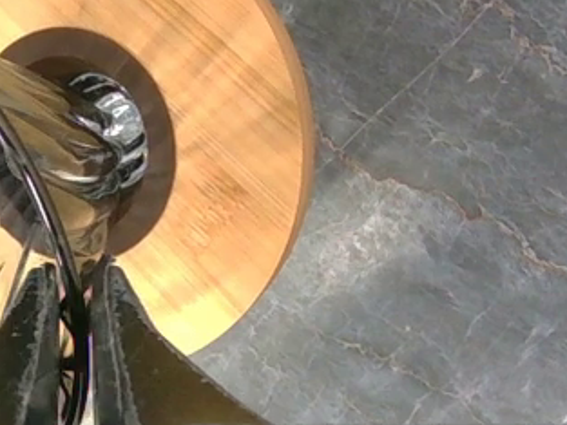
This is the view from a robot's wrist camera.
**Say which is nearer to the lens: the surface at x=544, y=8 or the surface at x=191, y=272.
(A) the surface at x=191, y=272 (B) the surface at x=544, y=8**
A

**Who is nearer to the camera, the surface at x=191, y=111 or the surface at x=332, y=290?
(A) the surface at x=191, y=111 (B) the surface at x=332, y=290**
A

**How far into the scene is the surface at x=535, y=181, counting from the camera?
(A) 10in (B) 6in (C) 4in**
A

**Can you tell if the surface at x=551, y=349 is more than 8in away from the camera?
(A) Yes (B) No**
A

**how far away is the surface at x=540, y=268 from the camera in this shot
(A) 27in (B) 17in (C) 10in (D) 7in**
C

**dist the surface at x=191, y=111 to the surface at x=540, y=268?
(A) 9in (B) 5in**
B

